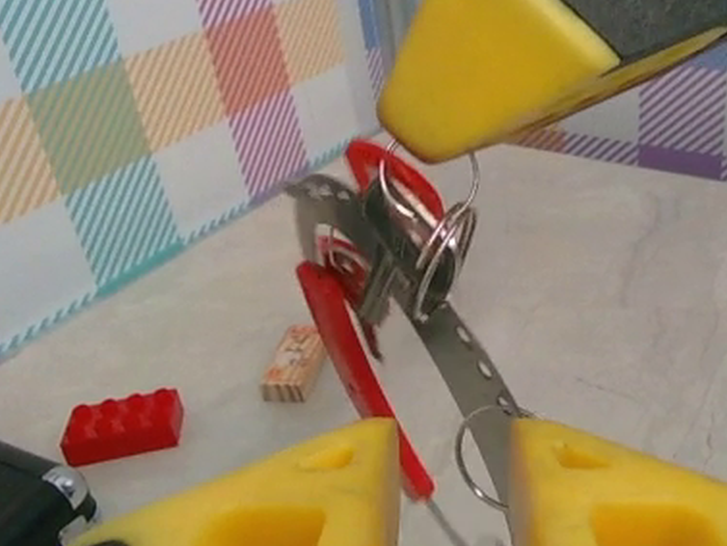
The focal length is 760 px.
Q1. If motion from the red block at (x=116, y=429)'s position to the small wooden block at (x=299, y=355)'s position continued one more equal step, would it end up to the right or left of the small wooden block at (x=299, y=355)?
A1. Right

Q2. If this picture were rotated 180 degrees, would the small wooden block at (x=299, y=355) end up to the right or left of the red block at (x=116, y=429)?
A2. Left

